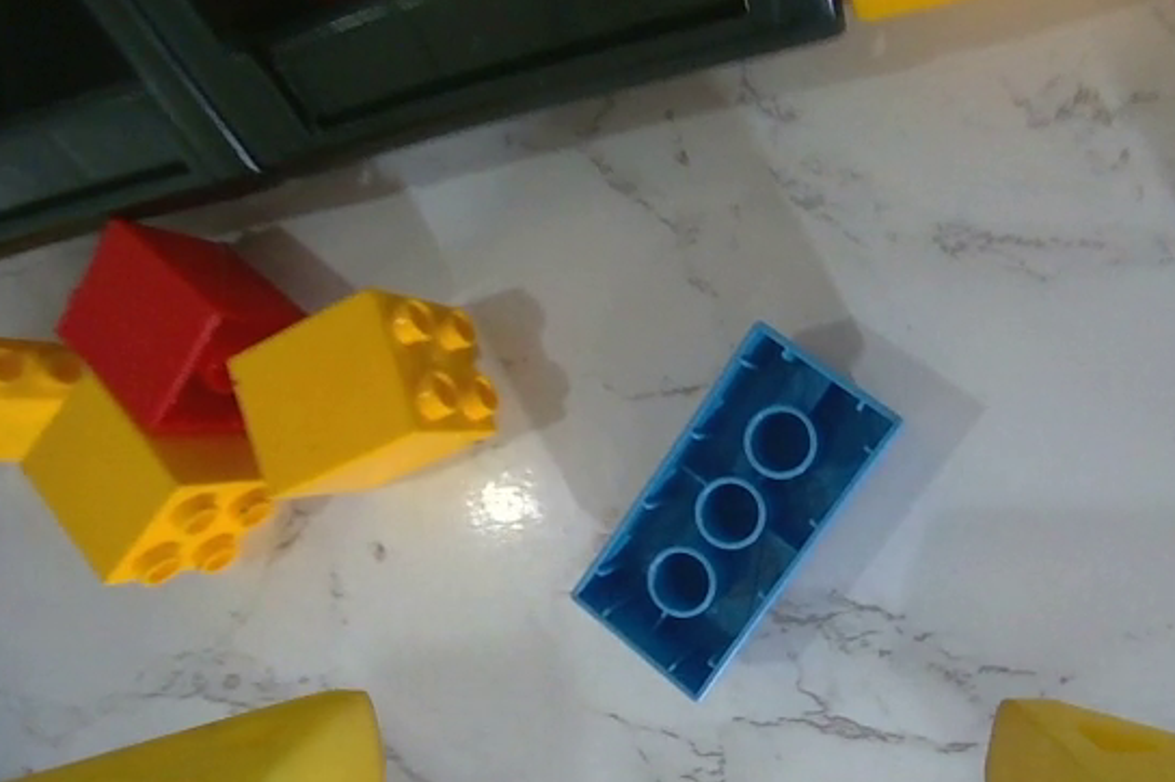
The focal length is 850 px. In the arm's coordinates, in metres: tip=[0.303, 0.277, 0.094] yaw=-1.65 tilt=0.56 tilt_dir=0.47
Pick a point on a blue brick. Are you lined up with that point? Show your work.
Blue brick: at (735, 510)
Where the gripper would land: (817, 608)
Error right in the image ≈ -0.012 m
Error up in the image ≈ 0.021 m
Image right, in the arm's axes = (cos(yaw), sin(yaw)) = (cos(-1.65), sin(-1.65)) = (-0.079, -0.997)
Image up, in the arm's axes = (-sin(yaw), cos(yaw)) = (0.997, -0.079)
Move = error right × image right + error up × image up = -0.012 × (-0.079, -0.997) + 0.021 × (0.997, -0.079) = (0.022, 0.010) m
Target = tip + move = (0.303, 0.277) + (0.022, 0.010) = (0.325, 0.287) m
Length of the move = √(0.022² + 0.010²) = 0.024 m
Lined up (within 0.02 m)? 0.024 ≥ 0.02, so no
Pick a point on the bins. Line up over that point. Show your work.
Bins: at (532, 18)
Where the gripper would land: (817, 608)
Error right in the image ≈ -0.043 m
Error up in the image ≈ 0.109 m
Image right, in the arm's axes = (cos(yaw), sin(yaw)) = (cos(-1.65), sin(-1.65)) = (-0.079, -0.997)
Image up, in the arm's axes = (-sin(yaw), cos(yaw)) = (0.997, -0.079)
Move = error right × image right + error up × image up = -0.043 × (-0.079, -0.997) + 0.109 × (0.997, -0.079) = (0.112, 0.034) m
Target = tip + move = (0.303, 0.277) + (0.112, 0.034) = (0.415, 0.311) m
Length of the move = √(0.112² + 0.034²) = 0.117 m
Lined up before moving (within 0.02 m)? 0.117 ≥ 0.02, so no
